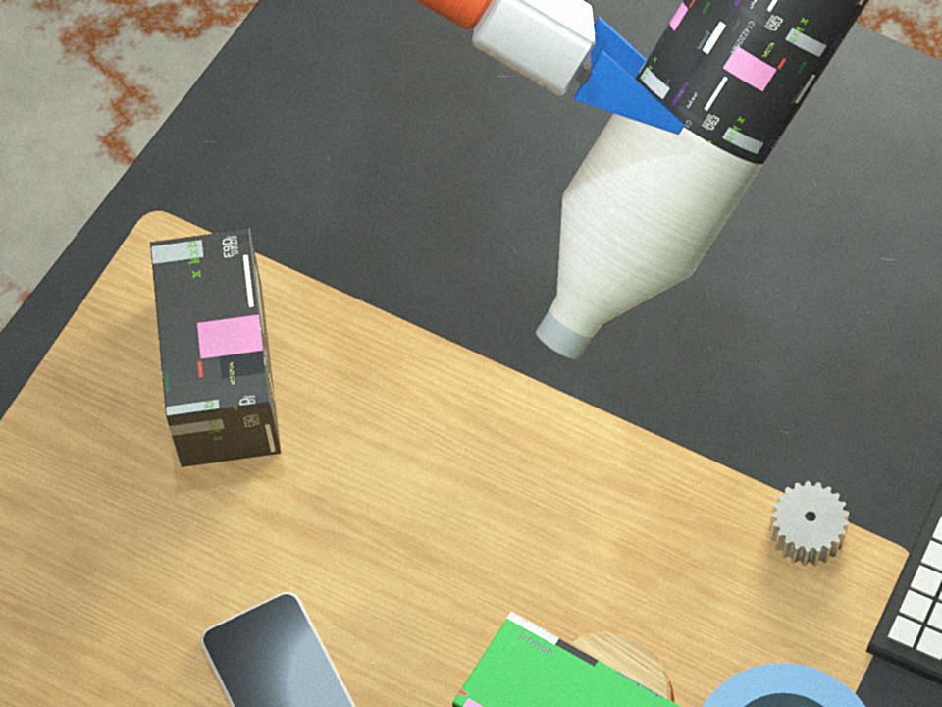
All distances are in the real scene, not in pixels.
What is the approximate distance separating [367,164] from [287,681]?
39.4 cm

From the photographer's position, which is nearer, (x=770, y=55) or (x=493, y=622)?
(x=770, y=55)

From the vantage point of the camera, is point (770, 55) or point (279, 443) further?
point (279, 443)

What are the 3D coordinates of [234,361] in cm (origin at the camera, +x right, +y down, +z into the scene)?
(-15.3, 0.5, 156.9)

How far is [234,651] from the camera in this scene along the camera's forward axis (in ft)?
5.07

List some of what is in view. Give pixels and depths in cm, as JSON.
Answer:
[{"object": "bottle", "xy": [695, 174], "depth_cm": 135.6}]

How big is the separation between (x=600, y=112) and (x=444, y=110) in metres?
0.11

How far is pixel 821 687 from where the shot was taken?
1482 millimetres

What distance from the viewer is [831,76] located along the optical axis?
175.4cm

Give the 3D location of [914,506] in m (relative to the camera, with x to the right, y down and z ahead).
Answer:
(0.289, 0.100, 1.591)

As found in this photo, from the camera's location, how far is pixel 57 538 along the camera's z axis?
1.60 m

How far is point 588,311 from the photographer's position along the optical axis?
4.622 ft

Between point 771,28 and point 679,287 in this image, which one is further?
point 679,287

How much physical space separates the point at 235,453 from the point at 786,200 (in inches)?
16.71

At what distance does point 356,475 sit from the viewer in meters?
1.61

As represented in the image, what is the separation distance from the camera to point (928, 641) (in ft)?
5.01

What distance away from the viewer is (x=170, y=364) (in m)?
1.57

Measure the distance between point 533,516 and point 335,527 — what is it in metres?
0.13
